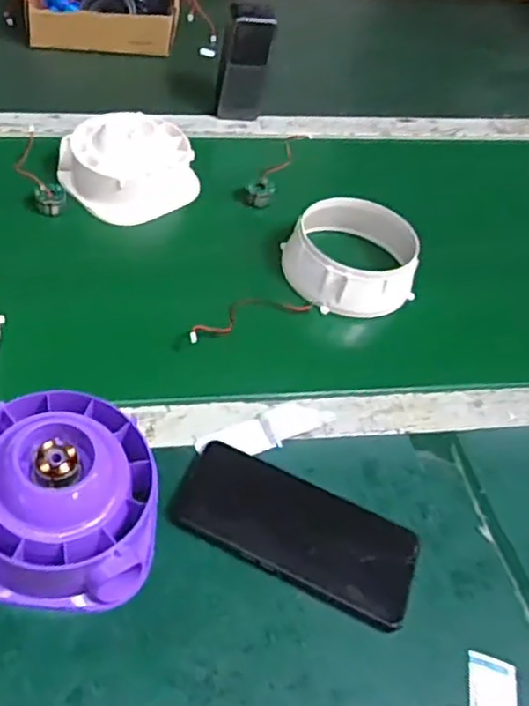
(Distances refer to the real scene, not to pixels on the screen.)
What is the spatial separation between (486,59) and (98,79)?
0.661m

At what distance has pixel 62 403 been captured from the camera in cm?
47.7

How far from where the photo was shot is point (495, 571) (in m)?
0.522

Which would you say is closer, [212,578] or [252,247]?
[212,578]

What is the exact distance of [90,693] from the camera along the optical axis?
0.407 metres

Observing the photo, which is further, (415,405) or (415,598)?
(415,405)

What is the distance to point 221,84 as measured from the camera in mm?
834

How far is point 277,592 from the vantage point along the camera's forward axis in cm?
47.5

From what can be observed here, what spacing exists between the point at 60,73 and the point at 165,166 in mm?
295

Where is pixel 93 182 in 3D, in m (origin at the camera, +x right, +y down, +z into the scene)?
(-0.181, -0.180, 0.683)

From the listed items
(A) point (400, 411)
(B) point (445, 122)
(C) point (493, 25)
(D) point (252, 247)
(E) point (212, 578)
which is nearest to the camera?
(E) point (212, 578)

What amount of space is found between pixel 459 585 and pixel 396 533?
4.9 cm

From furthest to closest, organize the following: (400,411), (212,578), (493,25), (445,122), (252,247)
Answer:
1. (493,25)
2. (445,122)
3. (252,247)
4. (400,411)
5. (212,578)

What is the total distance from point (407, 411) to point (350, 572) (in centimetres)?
16.0

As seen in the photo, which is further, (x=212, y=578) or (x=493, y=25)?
(x=493, y=25)

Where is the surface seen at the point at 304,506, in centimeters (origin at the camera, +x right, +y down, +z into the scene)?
(2.3, 10.7, 52.1)

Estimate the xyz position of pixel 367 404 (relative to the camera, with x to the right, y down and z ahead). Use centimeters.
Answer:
(7.9, 3.8, 60.0)

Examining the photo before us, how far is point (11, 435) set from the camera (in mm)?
443

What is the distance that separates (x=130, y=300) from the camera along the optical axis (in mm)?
765

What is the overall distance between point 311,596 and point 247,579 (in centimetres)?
4.2

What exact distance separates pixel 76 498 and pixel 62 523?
0.018m

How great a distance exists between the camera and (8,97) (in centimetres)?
80.6

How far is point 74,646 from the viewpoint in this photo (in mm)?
422
